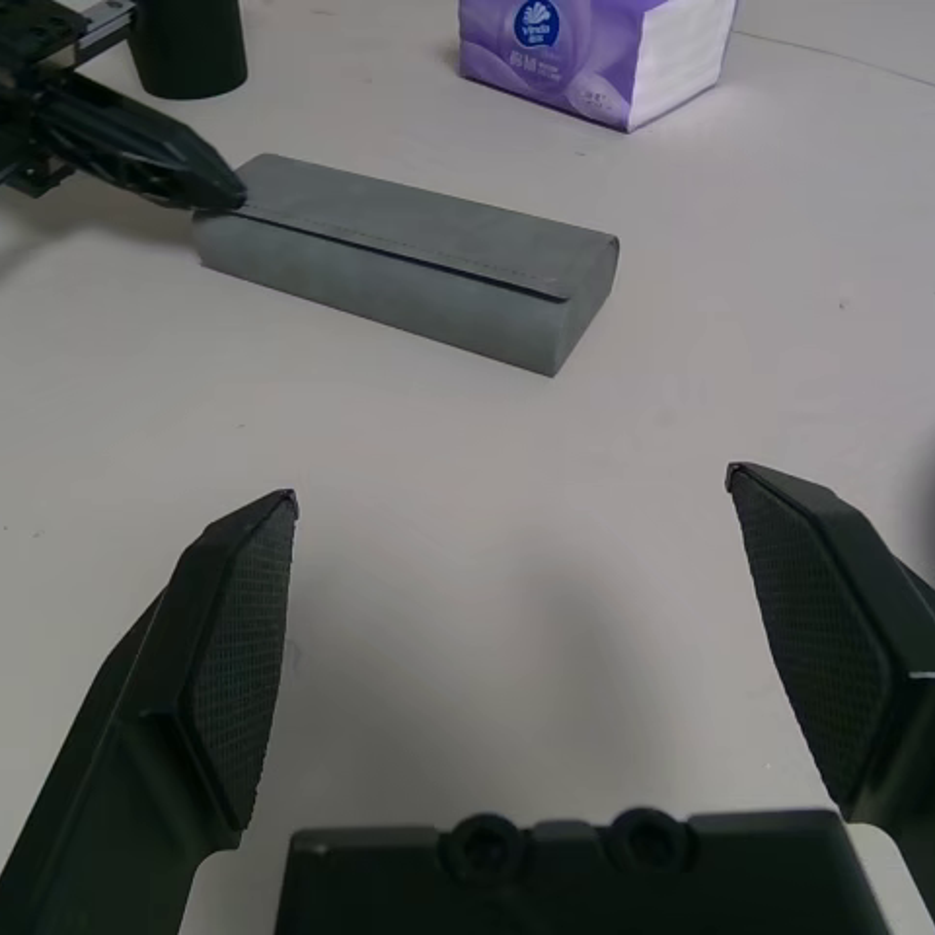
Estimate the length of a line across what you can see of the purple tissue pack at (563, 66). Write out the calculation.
Physical size ≈ 14.5 cm
Opposite edges: (460, 66), (721, 66)
Size in the image = 721 - 460 = 261 px
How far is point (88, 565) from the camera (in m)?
0.206
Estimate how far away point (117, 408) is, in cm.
25.1
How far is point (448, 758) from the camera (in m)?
0.170
